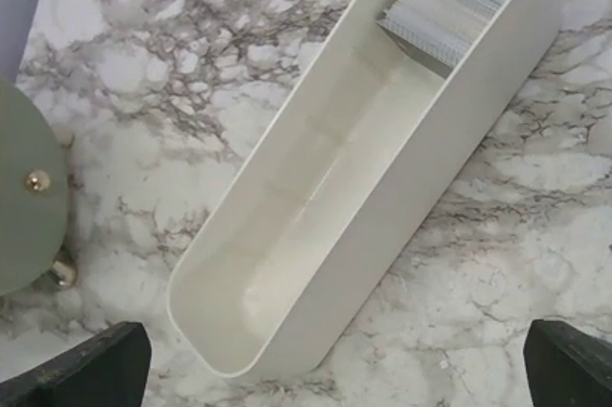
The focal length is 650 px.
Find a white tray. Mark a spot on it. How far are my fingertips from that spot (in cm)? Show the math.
Where the fingertips would meet: pixel (337, 333), depth ≈ 14.9 cm
White tray: pixel (378, 129), depth ≈ 48.4 cm
Forward = object depth - fingertip depth = 48.4 - 14.9 = 33.5 cm
Right of the fingertips ≈ 1.5 cm
Down from the fingertips ≈ -11.1 cm
Total distance = √(forward² + right² + down²) = √(33.5² + 1.5² + (-11.1)²) = 35.3 cm
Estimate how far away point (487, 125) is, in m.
0.430
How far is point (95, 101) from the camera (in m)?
0.672
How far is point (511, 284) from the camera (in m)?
0.415
